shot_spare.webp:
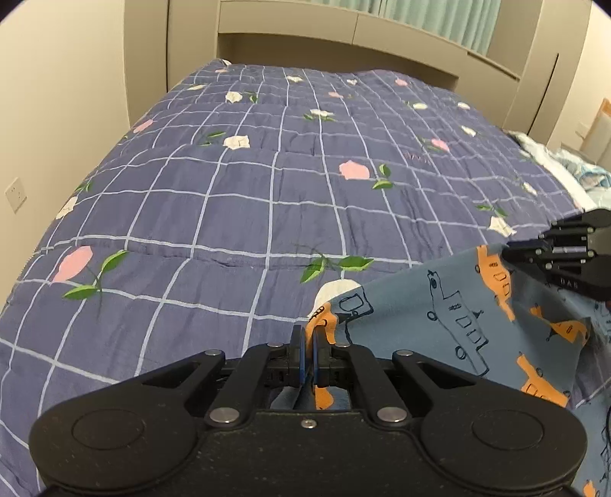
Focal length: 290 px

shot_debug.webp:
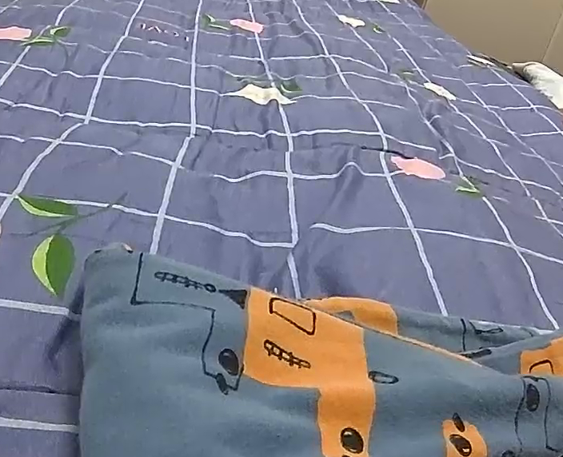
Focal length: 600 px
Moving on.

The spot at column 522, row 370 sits 21 cm from the camera.
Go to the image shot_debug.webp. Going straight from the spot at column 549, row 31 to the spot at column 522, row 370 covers 192 cm.
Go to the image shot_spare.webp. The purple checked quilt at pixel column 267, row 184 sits 31 cm from the camera.
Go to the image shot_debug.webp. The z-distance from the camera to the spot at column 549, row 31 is 180 cm.
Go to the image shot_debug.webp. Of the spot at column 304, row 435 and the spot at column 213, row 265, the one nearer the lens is the spot at column 304, row 435.
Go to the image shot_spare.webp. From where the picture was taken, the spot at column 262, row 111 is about 47 cm away.
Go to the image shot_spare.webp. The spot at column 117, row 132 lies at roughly 117 cm from the camera.
